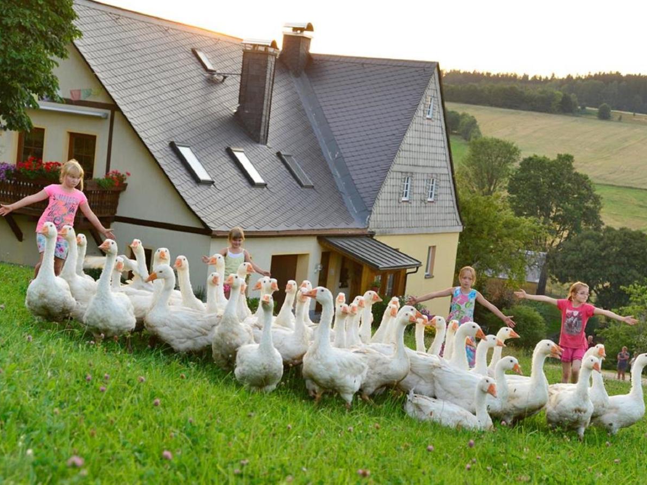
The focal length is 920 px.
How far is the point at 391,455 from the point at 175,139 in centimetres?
2002

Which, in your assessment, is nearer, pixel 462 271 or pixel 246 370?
pixel 246 370

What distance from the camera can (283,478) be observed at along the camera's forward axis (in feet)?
20.6

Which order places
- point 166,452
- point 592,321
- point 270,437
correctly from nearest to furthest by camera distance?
point 166,452 → point 270,437 → point 592,321

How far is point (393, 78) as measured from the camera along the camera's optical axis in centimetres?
3574

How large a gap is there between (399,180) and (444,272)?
706cm

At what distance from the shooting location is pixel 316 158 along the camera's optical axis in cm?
3288

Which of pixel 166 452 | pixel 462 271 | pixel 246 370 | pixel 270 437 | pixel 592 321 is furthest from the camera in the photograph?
pixel 592 321

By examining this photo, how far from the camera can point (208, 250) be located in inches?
979

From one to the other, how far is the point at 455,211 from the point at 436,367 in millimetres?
30038

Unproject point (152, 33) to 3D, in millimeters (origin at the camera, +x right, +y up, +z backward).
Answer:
(-5603, 6878, -30155)

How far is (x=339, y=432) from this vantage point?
8312mm

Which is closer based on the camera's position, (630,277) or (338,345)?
(338,345)

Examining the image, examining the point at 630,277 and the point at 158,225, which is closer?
the point at 158,225

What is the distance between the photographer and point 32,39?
69.3 feet

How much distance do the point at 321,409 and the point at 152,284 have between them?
184 inches

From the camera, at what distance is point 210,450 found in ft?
21.3

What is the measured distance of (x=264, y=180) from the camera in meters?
28.7

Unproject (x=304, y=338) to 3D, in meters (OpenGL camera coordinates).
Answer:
(-0.23, -1.16, -11.05)

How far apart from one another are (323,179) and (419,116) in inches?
228

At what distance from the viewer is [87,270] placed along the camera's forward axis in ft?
70.0

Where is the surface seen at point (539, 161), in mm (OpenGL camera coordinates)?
(17638, 6584, -74845)

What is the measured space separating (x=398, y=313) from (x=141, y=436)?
5.31 metres
